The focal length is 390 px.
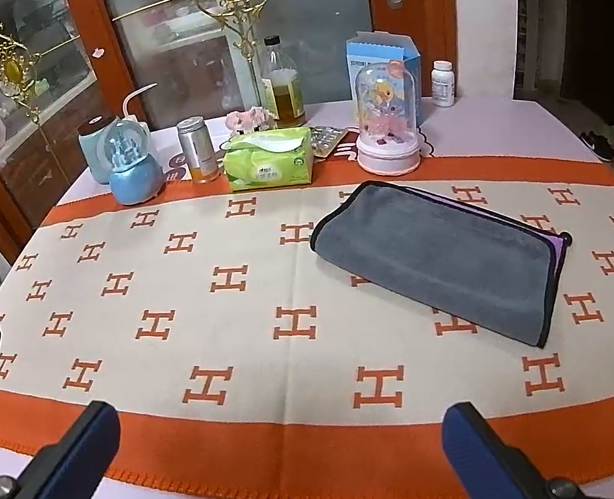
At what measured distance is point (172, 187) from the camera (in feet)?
2.227

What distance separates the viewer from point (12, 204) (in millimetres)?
1129

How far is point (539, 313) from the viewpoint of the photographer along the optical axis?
347 millimetres

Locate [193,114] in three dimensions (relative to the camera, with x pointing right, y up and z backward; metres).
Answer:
(-0.299, 0.371, -0.960)

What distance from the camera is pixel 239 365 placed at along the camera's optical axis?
384mm

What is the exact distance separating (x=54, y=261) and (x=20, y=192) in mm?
877

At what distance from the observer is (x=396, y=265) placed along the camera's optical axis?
0.435 m

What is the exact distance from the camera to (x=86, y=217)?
65.8 centimetres

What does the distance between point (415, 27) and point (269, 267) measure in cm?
67.3

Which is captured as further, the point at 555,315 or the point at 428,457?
the point at 555,315

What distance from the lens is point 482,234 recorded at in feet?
1.525

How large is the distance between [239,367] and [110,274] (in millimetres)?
278

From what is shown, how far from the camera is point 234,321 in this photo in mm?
427

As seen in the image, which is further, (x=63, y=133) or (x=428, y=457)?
(x=63, y=133)

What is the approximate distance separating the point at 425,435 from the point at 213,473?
196mm

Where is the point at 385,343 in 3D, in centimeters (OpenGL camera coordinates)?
(8.2, -9.6, -38.1)

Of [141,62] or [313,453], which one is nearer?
[313,453]

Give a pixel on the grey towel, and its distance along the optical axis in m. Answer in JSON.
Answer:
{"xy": [442, 259], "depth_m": 0.441}
